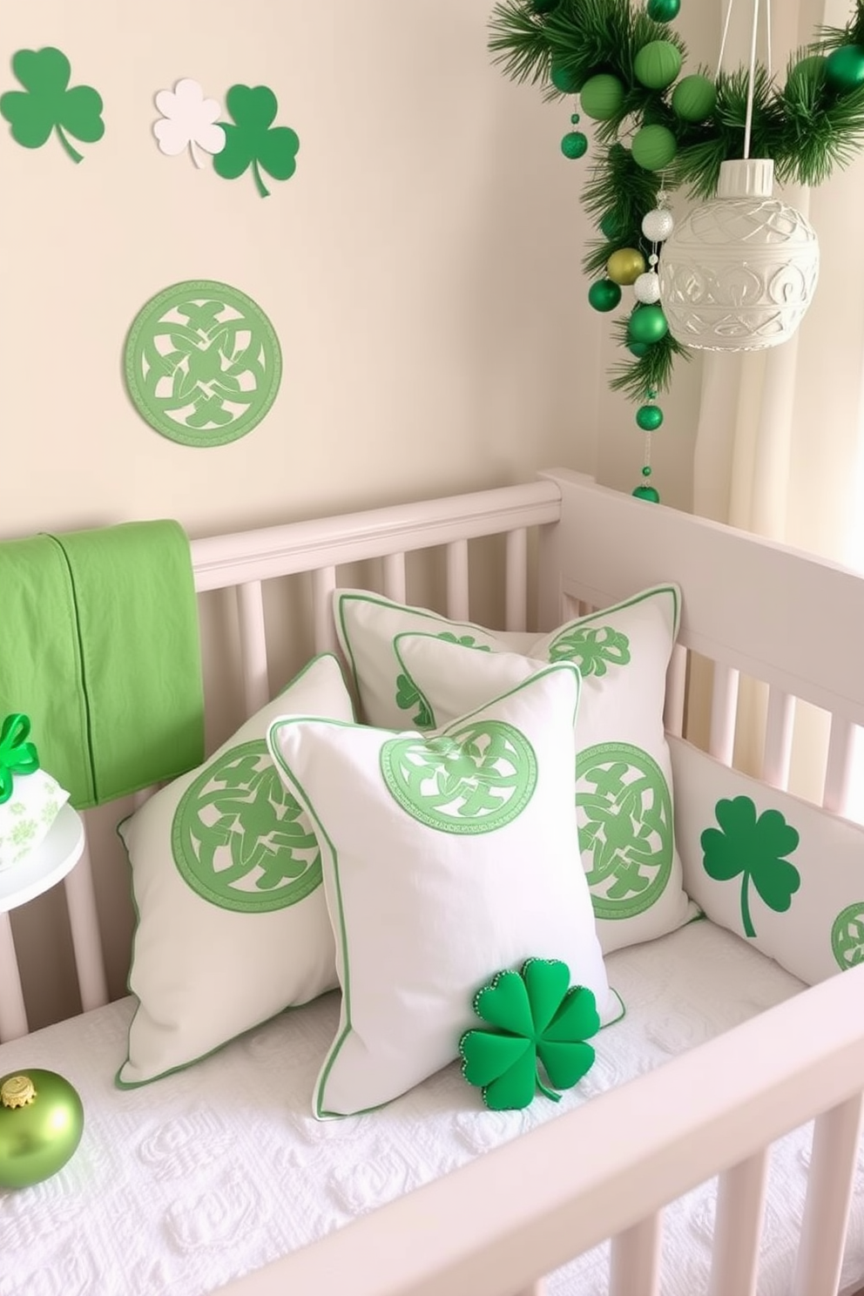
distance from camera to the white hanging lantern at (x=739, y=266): 1.73 m.
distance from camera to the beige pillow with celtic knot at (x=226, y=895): 1.80 m.
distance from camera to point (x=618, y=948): 1.94 m.
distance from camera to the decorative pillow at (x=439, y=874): 1.71 m.
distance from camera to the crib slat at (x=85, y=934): 1.92 m.
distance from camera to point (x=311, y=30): 1.91 m.
